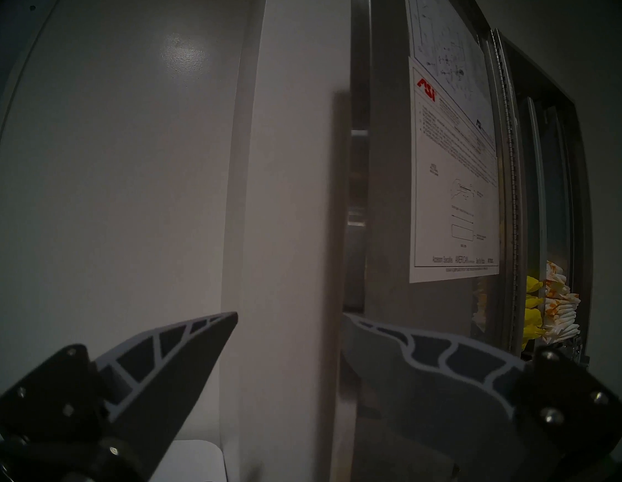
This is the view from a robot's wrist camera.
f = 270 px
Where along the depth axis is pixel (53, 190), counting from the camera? 376 mm
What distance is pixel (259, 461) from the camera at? 219 mm
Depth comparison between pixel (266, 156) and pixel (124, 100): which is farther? pixel (124, 100)
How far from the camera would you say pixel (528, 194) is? 380 mm
